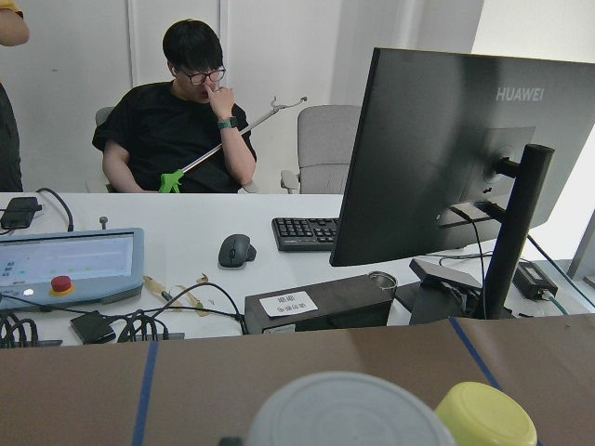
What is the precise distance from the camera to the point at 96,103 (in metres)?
2.150

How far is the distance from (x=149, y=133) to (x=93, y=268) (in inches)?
33.30

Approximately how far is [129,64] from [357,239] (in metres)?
1.903

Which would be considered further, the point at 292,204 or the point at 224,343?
the point at 292,204

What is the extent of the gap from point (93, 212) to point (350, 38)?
1.737 m

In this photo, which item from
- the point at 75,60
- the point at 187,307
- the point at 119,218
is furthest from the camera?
the point at 75,60

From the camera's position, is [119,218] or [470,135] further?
[119,218]

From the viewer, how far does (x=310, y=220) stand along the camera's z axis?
41.18 inches

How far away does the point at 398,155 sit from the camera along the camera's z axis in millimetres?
583

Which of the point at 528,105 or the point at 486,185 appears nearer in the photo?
the point at 528,105

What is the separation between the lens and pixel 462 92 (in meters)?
0.577

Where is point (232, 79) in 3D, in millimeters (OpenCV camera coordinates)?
(-342, -741, 2237)

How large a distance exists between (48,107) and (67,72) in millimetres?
202

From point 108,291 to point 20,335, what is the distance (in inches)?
6.09

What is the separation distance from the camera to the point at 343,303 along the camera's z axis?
68.5cm

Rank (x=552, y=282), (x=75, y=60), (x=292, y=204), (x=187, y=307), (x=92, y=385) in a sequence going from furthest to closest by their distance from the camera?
(x=75, y=60) > (x=292, y=204) > (x=552, y=282) > (x=187, y=307) > (x=92, y=385)

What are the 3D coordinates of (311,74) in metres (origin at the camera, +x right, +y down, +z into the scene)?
(0.071, -0.790, 2.311)

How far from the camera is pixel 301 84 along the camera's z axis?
2323 mm

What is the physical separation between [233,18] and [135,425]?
207.5 cm

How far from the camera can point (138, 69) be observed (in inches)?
83.54

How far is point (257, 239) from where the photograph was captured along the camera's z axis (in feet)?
3.208

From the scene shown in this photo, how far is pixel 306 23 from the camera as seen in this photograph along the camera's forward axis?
219.0 cm

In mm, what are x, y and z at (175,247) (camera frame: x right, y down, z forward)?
(-262, 55, 912)
